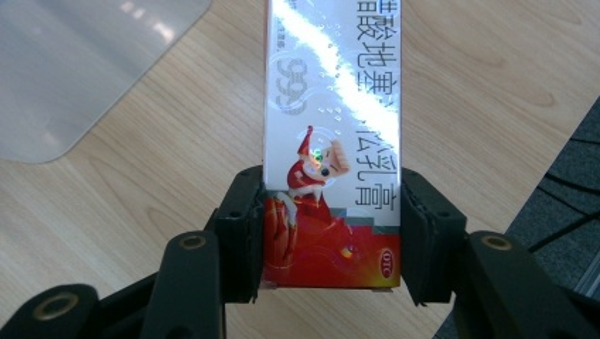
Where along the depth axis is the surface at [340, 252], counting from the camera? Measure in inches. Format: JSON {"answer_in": 3.4}
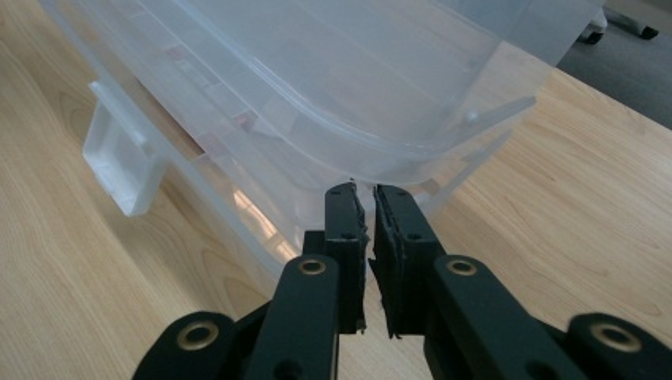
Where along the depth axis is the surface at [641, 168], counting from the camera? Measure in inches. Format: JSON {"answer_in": 13.9}
